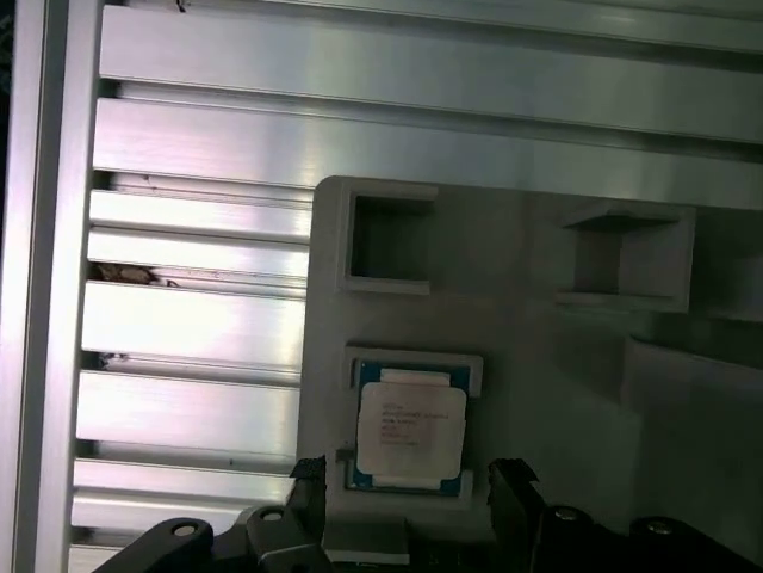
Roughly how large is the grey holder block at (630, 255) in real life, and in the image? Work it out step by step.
Real span ≈ 4.6 cm
Edge pixels: (576, 252), (691, 259)
Span in the image = √((691 − 576)² + (259 − 252)²) = 115 px
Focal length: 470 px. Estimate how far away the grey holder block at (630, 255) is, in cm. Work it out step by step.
Distance = focal length × real span ÷ span in the image = 470 × 4.6 ÷ 115 = 18.8 cm
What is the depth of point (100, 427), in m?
0.21
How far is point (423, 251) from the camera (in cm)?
20.2
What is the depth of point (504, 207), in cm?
20.3
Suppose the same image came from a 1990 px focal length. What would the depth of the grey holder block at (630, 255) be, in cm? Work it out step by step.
Distance = focal length × real span ÷ span in the image = 1990 × 4.6 ÷ 115 = 79.6 cm
